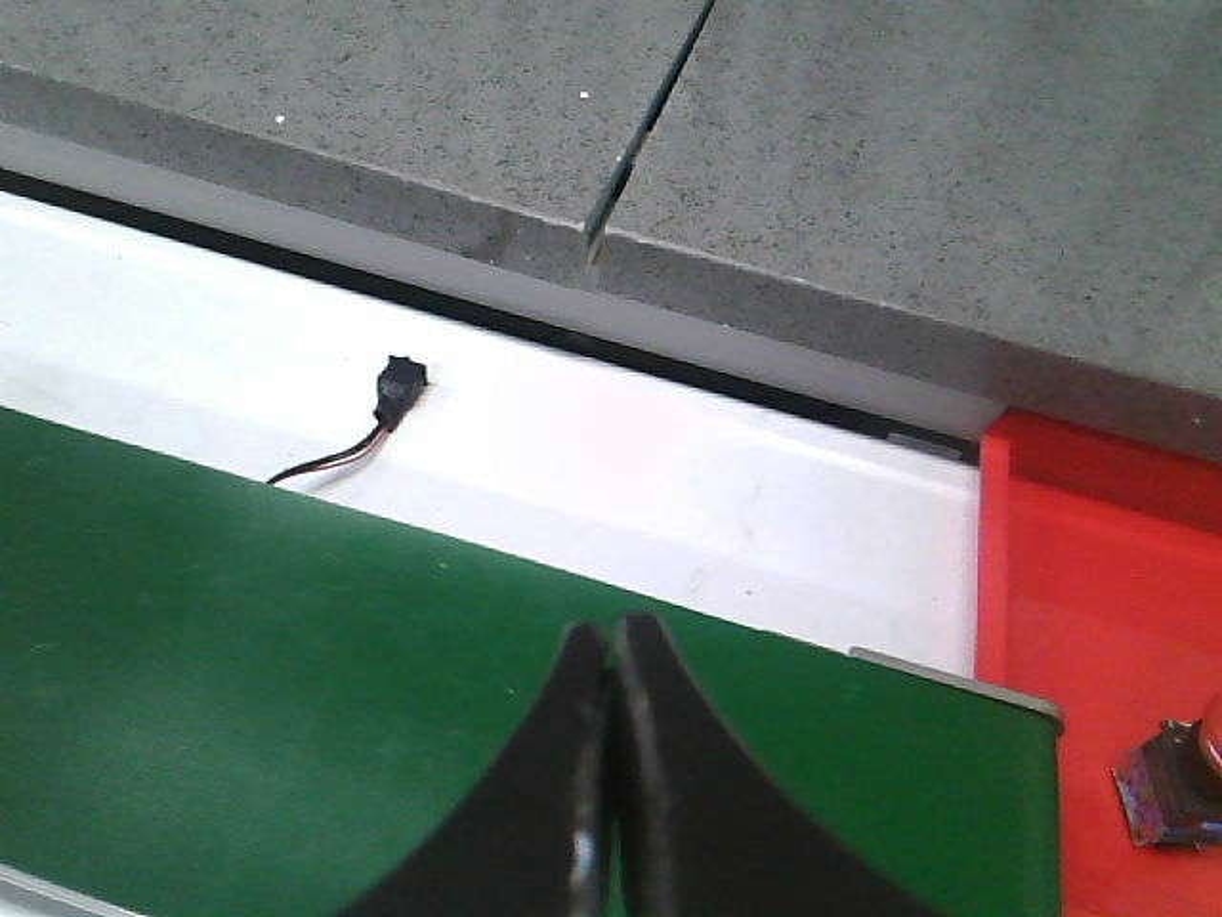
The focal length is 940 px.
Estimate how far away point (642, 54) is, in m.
0.560
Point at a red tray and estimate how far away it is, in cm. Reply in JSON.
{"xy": [1100, 526], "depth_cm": 48.4}
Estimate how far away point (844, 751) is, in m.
0.323
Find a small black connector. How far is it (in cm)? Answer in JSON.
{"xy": [405, 377], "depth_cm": 49.0}
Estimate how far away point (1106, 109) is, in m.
0.572
